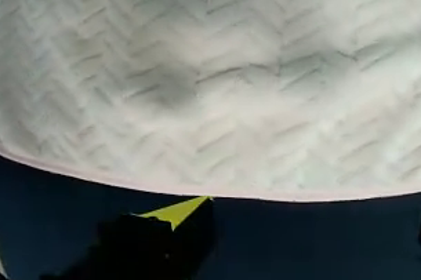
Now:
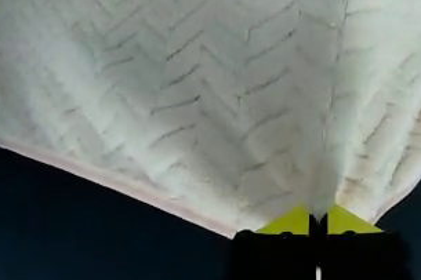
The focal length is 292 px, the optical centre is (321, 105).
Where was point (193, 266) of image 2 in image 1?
[292, 276]
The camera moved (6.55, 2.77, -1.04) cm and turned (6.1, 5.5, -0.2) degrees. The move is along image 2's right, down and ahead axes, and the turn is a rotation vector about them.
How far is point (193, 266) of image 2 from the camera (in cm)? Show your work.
In image 1: (292, 276)
Lens distortion: too large to triangulate
Estimated depth: about 20.8 cm
